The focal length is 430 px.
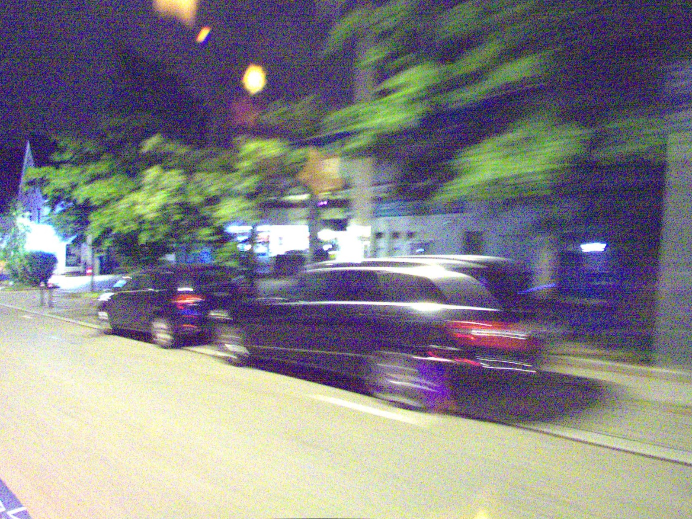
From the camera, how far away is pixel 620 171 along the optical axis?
210 inches

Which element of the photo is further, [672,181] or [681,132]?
[672,181]

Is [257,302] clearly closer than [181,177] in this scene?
Yes

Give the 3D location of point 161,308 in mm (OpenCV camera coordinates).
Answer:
(-3212, 831, 7355)

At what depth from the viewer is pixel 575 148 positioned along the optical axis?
4.86 metres

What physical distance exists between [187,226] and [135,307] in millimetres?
4295

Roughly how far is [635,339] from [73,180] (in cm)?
1542

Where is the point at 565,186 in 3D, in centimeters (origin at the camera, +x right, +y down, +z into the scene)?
(312, -101, 631)

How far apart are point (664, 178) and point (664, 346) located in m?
2.13

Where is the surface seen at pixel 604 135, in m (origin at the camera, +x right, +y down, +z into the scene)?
(3.07, -1.44, 5.29)

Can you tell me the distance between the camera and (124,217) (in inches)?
539

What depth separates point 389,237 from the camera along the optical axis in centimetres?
2451

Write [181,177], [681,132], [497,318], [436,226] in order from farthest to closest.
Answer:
[436,226] → [181,177] → [681,132] → [497,318]

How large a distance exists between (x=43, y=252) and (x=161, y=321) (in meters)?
26.0

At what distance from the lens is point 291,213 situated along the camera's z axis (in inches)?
1020

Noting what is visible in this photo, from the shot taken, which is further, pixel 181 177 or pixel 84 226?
pixel 84 226

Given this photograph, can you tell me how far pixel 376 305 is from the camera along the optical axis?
4.68 m

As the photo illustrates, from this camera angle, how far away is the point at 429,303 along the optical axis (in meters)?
4.25

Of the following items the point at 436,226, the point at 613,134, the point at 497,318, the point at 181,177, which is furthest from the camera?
the point at 436,226

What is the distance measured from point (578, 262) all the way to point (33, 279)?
30662 millimetres

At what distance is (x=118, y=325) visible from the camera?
8.81m

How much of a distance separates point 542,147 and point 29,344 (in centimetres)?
949

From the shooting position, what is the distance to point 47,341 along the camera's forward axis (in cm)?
846
